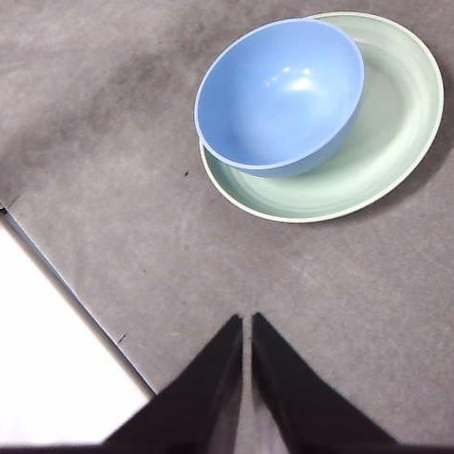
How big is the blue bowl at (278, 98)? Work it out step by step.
Actual span ≈ 13.4 cm
Edge pixels: (249, 173), (308, 19)
Span in the image = √((308 − 249)² + (173 − 19)²) = 165 px
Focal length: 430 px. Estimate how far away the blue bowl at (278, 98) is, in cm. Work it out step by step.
Distance = focal length × actual span / span in the image = 430 × 13.4 / 165 = 34.9 cm
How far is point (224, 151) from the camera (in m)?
0.35
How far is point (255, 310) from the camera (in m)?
0.33
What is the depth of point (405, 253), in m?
0.31
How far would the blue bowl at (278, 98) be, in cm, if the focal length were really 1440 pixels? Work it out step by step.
Distance = focal length × actual span / span in the image = 1440 × 13.4 / 165 = 116.9 cm
